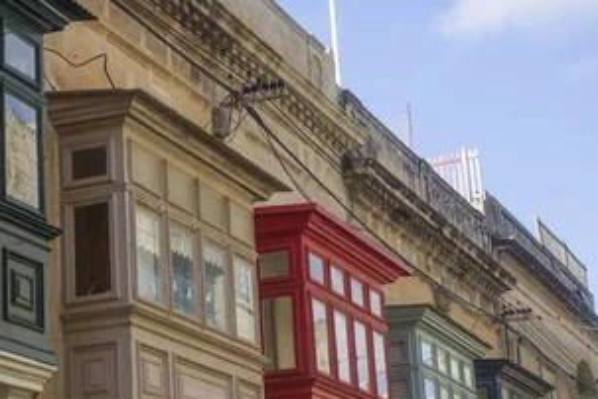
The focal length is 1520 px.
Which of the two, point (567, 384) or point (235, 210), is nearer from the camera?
point (235, 210)

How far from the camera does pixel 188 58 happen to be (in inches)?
686

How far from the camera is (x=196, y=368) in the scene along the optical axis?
1441cm

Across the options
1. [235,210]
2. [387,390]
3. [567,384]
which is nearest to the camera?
[235,210]

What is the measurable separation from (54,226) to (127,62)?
3865 mm

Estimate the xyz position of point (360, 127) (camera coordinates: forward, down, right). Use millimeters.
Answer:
(23187, -1095, 926)

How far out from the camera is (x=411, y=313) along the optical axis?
845 inches

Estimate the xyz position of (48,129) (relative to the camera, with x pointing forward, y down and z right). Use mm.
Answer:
(13961, -651, -2324)

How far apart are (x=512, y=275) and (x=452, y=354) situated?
797cm

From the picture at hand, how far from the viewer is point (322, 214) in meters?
17.6

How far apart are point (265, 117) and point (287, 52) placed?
1.84m

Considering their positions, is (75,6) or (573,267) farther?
(573,267)

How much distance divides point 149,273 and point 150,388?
3.65 ft

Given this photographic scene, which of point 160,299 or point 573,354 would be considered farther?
point 573,354

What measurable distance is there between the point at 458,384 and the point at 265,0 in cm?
665

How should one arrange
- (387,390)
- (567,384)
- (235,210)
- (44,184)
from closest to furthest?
1. (44,184)
2. (235,210)
3. (387,390)
4. (567,384)

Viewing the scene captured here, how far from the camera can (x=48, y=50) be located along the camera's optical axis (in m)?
14.3

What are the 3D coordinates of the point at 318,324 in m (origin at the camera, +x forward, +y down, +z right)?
(17.58, 1.45, 0.23)

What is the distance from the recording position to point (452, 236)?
26670 mm

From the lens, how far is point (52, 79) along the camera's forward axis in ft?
46.6

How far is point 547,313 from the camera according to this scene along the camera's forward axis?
3462cm

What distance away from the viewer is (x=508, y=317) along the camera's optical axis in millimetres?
30336

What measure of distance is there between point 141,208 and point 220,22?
4.65 meters
